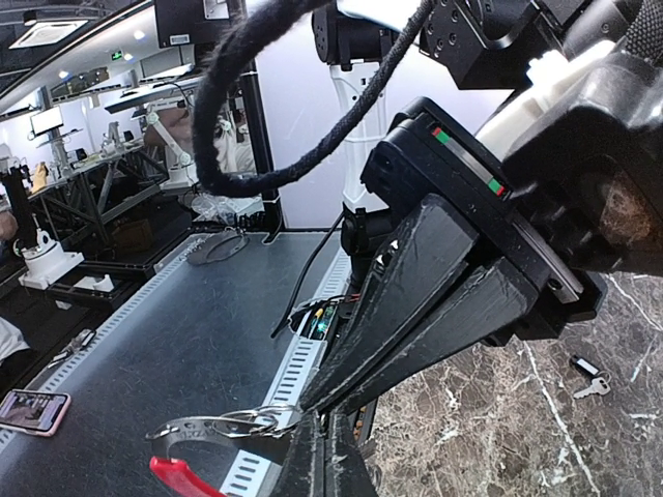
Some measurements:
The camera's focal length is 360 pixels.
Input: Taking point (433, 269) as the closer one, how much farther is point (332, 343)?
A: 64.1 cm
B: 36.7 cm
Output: B
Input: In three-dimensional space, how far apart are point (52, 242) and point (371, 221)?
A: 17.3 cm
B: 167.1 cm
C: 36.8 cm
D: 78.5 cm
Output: D
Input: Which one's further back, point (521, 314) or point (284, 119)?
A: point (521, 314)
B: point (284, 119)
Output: B
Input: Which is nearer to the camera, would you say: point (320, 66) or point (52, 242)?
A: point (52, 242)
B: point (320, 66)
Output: B
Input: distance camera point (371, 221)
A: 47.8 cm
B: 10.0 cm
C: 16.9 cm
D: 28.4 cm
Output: A
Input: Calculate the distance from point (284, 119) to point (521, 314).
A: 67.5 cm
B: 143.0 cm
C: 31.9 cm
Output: A
